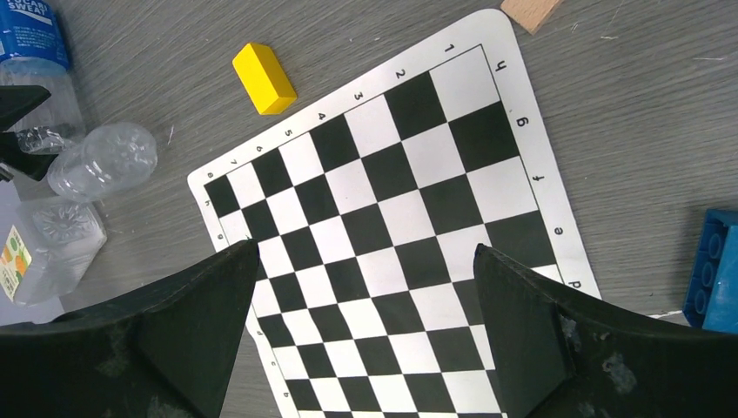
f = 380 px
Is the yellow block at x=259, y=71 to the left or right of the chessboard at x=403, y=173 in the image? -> left
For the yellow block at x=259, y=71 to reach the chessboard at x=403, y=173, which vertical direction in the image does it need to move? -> down
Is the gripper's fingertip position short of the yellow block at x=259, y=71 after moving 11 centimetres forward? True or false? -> true
